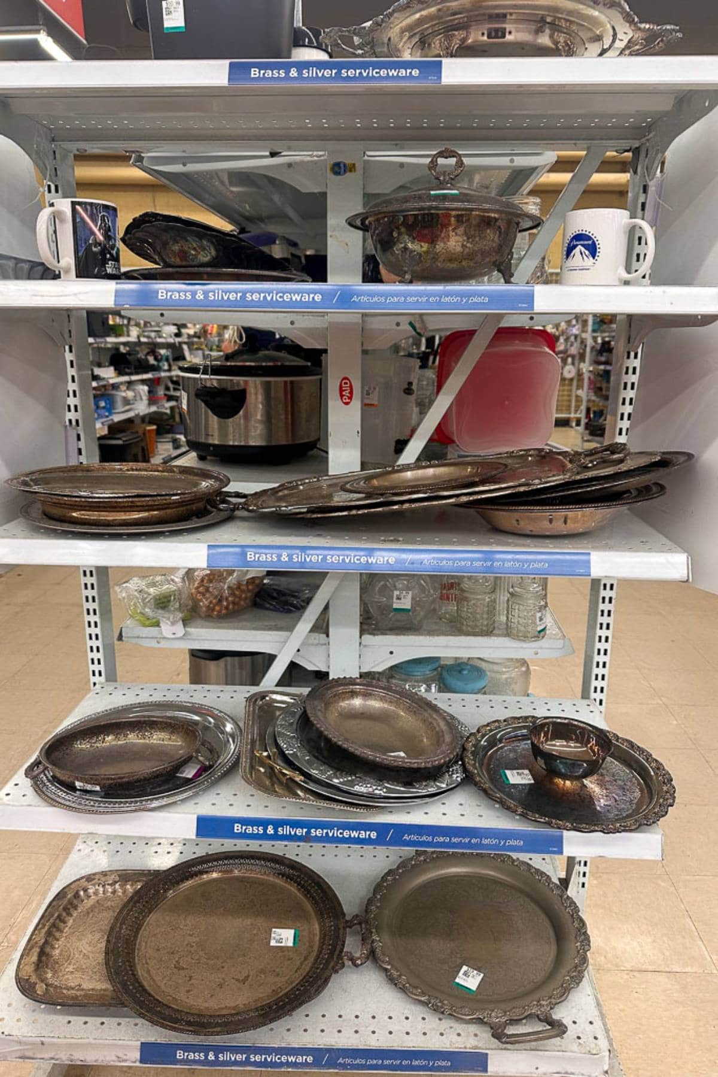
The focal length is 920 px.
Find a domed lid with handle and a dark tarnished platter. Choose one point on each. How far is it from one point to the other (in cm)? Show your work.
Domed lid with handle: pixel (446, 198), depth ≈ 114.0 cm
Dark tarnished platter: pixel (226, 943), depth ≈ 139.9 cm
Offset in the image plane ≈ 108.0 cm
Depth offset = 139.9 - 114.0 = 25.9 cm
Straight-line distance = √(offset in the image plane² + depth offset²) = √(108.0² + 25.9²) = 111.1 cm
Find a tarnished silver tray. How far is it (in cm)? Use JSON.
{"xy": [480, 938], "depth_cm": 141.4}
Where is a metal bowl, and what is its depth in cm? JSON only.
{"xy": [444, 228], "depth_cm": 115.2}
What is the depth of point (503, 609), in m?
1.660
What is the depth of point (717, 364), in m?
1.258
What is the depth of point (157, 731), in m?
1.467
